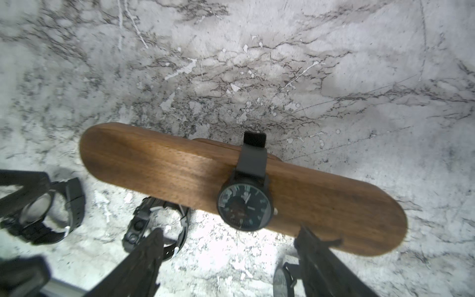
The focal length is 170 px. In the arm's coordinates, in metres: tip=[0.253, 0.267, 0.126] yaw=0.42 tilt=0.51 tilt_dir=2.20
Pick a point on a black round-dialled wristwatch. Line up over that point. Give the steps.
Black round-dialled wristwatch: pixel (245, 200)
Spot straight below the gripper: (236, 220)
Gap right in the picture ≈ 0.007 m
Gap up in the picture ≈ 0.015 m
Picture right, in the arm's axes = (cos(yaw), sin(yaw)) = (cos(0.42), sin(0.42)) = (0.913, 0.408)
Picture up, in the arm's axes = (-sin(yaw), cos(yaw)) = (-0.408, 0.913)
Move = gap right × picture right + gap up × picture up = 0.007 × (0.913, 0.408) + 0.015 × (-0.408, 0.913) = (0.000, 0.017) m
New position = tip + move = (0.253, 0.267) + (0.000, 0.017) = (0.253, 0.284) m
Distance to move = √(0.000² + 0.017²) = 0.017 m
Lined up before the move (within 0.02 m)? 0.017 < 0.02, so yes
